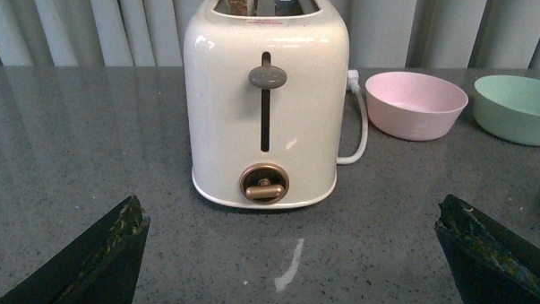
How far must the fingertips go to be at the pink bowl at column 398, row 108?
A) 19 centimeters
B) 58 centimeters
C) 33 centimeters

C

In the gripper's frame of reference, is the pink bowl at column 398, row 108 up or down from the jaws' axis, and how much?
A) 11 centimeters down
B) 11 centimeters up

A

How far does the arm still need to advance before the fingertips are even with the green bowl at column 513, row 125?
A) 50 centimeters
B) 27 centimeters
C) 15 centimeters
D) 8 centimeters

B

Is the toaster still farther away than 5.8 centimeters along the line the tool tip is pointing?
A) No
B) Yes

B

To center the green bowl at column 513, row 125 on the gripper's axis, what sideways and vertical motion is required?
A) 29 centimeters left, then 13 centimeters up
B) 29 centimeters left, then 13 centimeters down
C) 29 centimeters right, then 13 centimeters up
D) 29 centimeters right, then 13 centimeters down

D

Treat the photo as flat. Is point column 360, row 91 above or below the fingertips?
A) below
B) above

B

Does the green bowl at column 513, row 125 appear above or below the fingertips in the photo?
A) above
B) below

A

